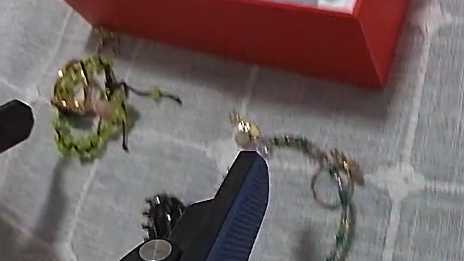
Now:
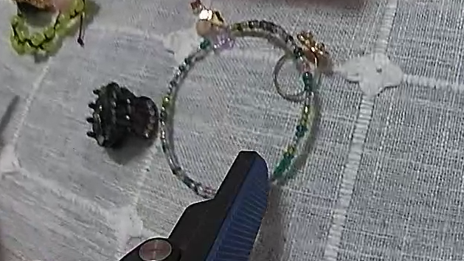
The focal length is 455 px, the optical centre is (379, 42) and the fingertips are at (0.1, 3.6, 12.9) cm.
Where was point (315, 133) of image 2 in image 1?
[352, 237]
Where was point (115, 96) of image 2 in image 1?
[168, 208]
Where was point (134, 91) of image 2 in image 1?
[183, 199]
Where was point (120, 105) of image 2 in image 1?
[174, 216]
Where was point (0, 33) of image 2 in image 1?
[43, 134]
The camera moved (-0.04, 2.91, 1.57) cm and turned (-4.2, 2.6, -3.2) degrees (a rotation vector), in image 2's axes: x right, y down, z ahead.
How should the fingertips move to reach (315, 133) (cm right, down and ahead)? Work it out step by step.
Match in image 1: (352, 237)
Lens distortion: too large to triangulate
Depth by eye: about 14.1 cm
Right of the camera = (x - centre x) * depth / focal length = (315 - 379) * 14.1 / 455 = -2.0 cm
Down from the camera = (y - centre y) * depth / focal length = (133 - 42) * 14.1 / 455 = 2.8 cm
From the fingertips = (right, down, depth) - fingertips = (-2.0, 2.8, 14.1) - (0.1, 3.6, 12.9) = (-2.1, -0.8, 1.2) cm
Would the fingertips close on that exact spot? maybe
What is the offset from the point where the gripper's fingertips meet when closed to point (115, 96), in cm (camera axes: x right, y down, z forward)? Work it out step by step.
Match in image 1: (168, 208)
Lens distortion: too large to triangulate
Depth by eye: about 14.0 cm
Right of the camera: about -9.3 cm
Down from the camera: about 1.9 cm
From the fingertips = (right, down, depth) - fingertips = (-9.3, 1.9, 14.0) - (0.1, 3.6, 12.9) = (-9.4, -1.7, 1.1) cm
Would the fingertips close on that exact spot? no
